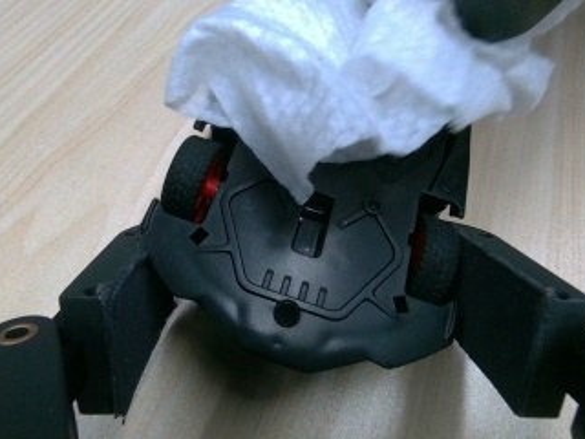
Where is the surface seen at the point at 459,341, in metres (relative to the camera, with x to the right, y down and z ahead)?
(0.034, 0.025, 0.083)

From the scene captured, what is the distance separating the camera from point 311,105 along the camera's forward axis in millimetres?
67

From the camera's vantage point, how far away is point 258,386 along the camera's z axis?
0.098m

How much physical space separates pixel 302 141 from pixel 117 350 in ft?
0.152

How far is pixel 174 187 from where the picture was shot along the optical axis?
80mm

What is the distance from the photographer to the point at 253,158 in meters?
0.086

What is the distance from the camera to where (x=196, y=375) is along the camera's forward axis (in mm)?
99

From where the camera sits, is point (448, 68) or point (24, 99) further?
point (24, 99)

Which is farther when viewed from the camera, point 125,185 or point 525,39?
point 125,185

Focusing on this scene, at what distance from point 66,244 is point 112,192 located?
2.2 cm

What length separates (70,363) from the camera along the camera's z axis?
5.8 cm

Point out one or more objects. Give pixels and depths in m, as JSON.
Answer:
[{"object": "crumpled white wad", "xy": [355, 83], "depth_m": 0.068}, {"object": "black toy car", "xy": [319, 275], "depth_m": 0.078}]

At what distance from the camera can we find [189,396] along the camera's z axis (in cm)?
9.7

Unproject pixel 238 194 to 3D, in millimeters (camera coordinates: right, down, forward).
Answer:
(-11, -5, 83)

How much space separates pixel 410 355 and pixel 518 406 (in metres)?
0.018

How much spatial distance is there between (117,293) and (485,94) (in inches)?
2.91

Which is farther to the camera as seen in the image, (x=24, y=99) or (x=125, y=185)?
(x=24, y=99)

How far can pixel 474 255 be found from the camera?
78 millimetres
